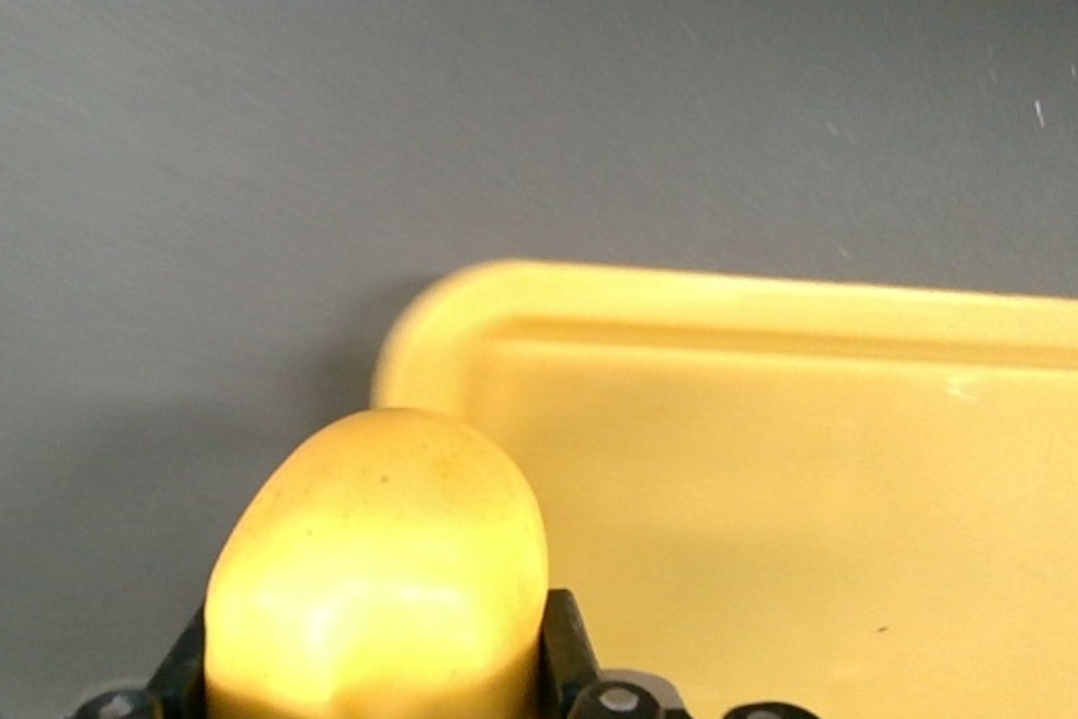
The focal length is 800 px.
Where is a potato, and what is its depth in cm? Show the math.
Position in the image: (382, 575)
Edge pixels: (207, 629), (536, 629)
Apparent size = 536 − 207 = 329 px
Real size ≈ 5.4 cm
Depth = focal length × real size / apparent size = 800 × 5.4 / 329 = 13.1 cm
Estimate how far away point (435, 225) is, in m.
0.231
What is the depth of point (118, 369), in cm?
22.6
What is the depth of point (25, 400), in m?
0.224
